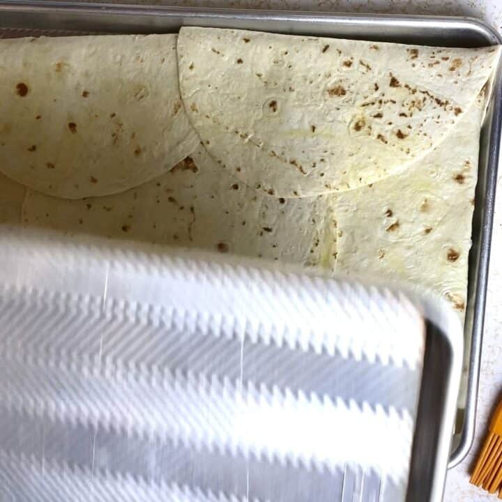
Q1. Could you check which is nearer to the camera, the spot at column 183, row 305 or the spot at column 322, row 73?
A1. The spot at column 183, row 305

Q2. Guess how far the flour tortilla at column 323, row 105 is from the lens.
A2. 60.9 centimeters

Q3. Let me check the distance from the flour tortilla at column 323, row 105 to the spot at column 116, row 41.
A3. 17.3 centimeters

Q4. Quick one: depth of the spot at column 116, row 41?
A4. 64.0 centimeters

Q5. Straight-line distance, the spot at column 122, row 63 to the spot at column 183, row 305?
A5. 28.0 centimeters

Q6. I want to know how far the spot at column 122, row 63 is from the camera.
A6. 63.5 centimeters

